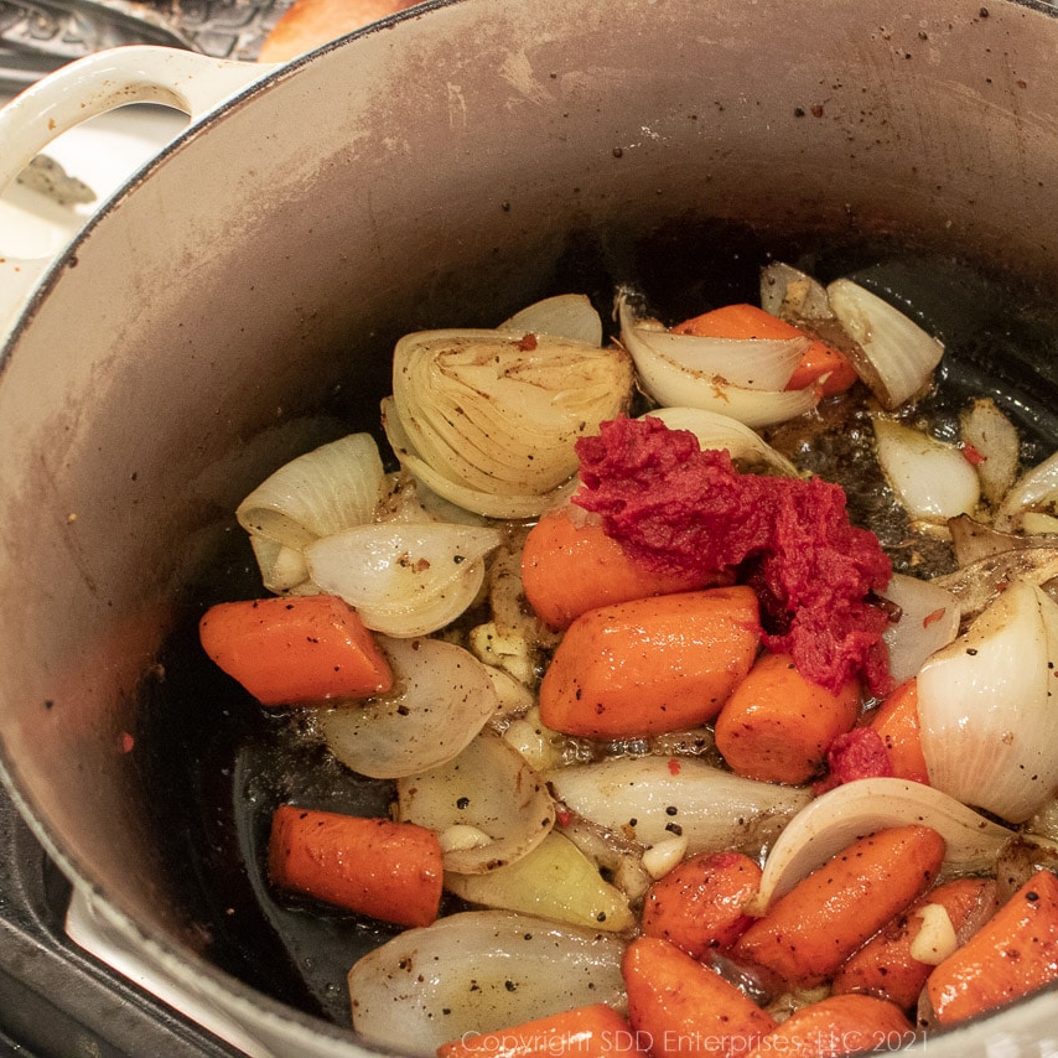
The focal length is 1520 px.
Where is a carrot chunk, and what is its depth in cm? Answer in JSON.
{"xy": [651, 663], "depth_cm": 28.6}
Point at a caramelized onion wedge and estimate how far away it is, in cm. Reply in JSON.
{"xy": [677, 802], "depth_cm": 28.3}
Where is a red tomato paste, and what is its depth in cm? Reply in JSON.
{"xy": [746, 539], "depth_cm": 29.8}
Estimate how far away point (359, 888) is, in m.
0.28
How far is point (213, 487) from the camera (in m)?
0.31
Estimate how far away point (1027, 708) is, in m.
0.27
